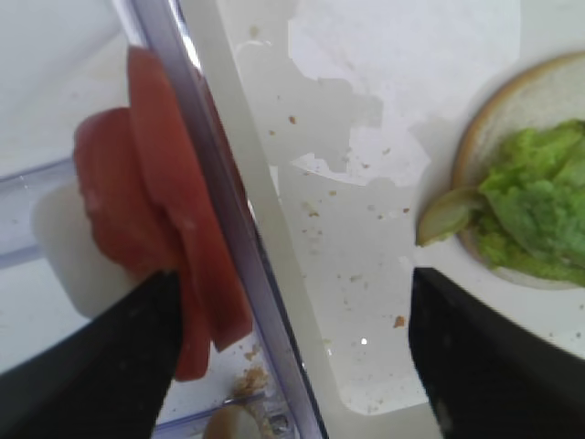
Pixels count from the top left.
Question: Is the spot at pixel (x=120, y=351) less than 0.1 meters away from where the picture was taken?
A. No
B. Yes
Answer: B

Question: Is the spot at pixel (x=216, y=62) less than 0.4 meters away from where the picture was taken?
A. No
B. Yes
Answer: B

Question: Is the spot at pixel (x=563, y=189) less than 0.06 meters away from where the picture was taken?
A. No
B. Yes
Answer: A

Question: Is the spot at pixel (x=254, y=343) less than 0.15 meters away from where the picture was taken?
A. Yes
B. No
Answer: B

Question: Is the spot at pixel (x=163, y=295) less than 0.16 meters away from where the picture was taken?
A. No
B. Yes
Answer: B

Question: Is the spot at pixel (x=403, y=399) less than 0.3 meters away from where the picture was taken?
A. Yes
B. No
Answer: A

